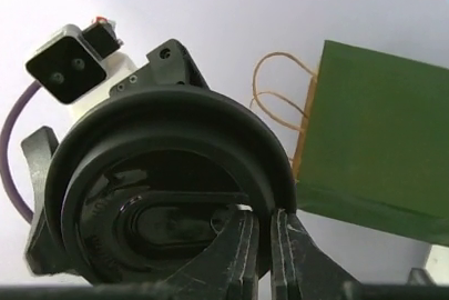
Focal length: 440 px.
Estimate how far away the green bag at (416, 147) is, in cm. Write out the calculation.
True size ≈ 22.7 cm
Edges: (395, 233), (437, 67)
Size in pixels = √((437 - 395)² + (233 - 67)²) = 171 px
Distance from the camera = focal length · true size / size in pixels = 440 · 22.7 / 171 = 58.4 cm
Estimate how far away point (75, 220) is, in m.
0.142
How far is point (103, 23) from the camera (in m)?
0.311
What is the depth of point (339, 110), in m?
0.545
